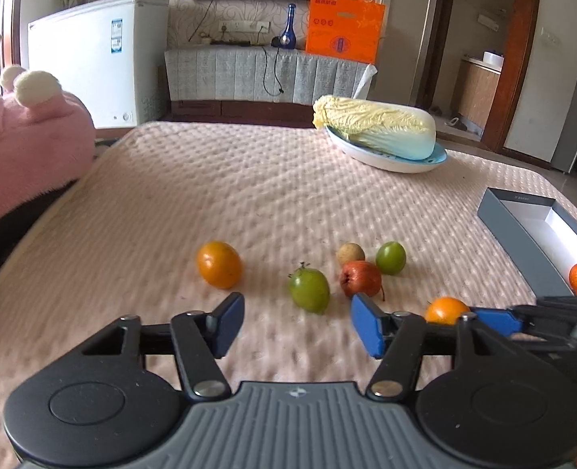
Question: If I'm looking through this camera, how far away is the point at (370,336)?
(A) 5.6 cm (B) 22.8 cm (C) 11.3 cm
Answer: C

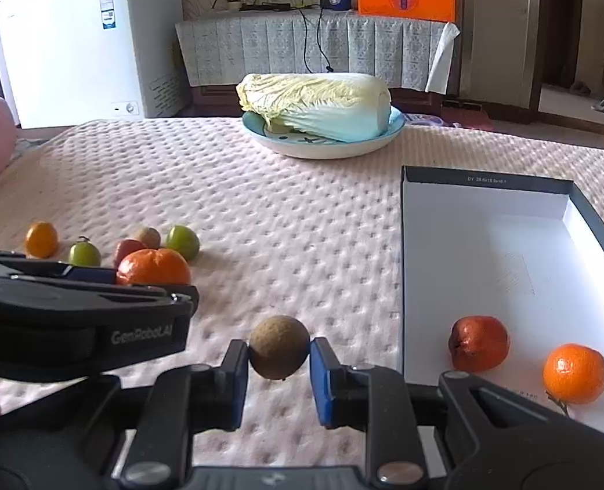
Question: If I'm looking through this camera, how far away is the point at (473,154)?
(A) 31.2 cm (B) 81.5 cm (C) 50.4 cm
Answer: C

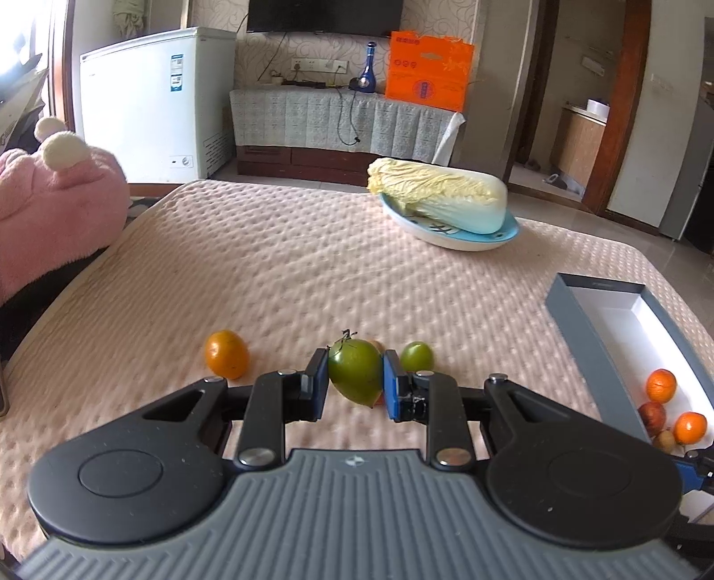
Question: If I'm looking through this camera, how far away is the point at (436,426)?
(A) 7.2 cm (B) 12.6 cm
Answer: A

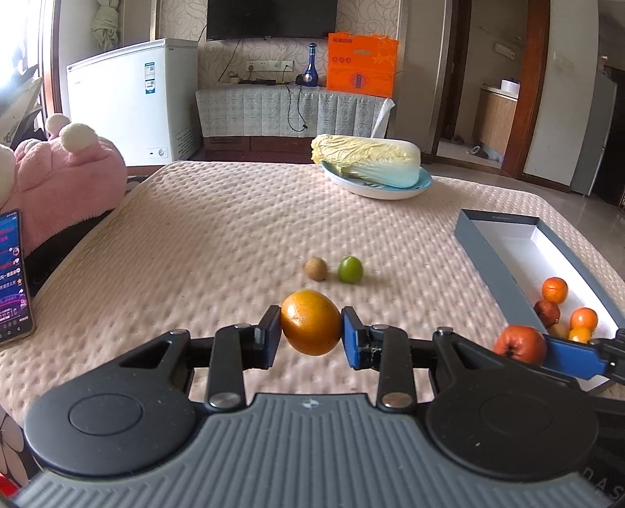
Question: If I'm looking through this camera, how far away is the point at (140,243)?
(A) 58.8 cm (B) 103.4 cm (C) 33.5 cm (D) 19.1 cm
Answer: C

